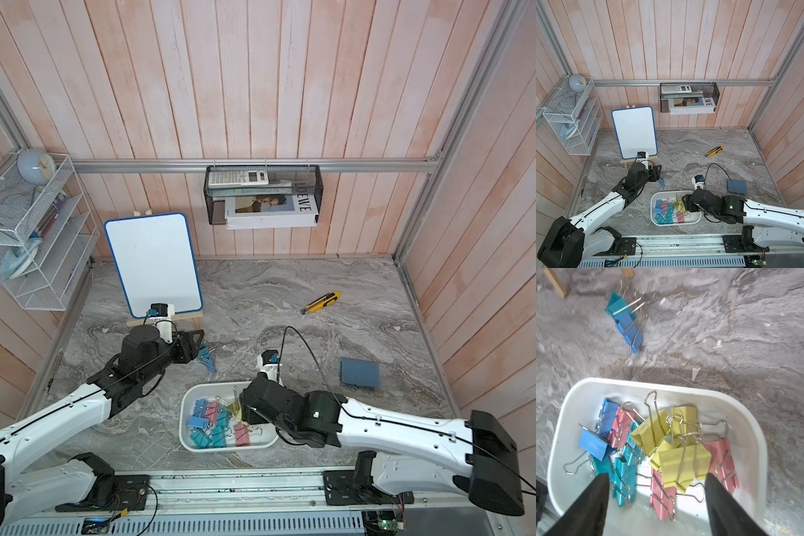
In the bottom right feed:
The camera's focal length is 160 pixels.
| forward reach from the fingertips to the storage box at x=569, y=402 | 135 millimetres |
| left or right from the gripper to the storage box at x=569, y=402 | Left |
